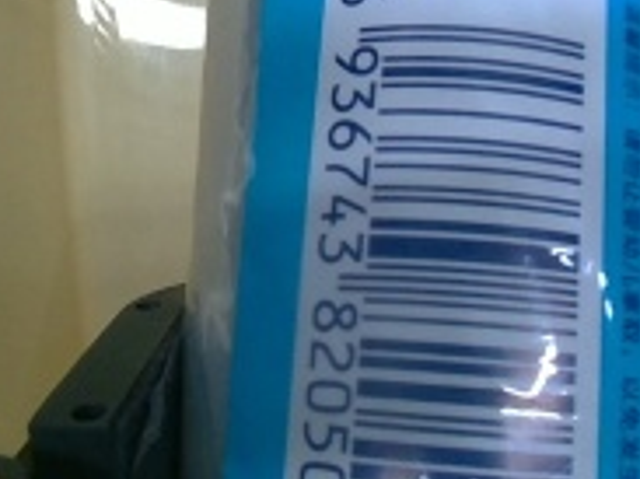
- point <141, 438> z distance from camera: 7.4 cm
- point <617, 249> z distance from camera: 6.8 cm
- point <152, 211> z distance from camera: 26.0 cm
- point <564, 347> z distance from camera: 6.5 cm
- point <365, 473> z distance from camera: 6.3 cm
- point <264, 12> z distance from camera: 7.6 cm
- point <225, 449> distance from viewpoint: 7.1 cm
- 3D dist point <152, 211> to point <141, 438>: 19.3 cm
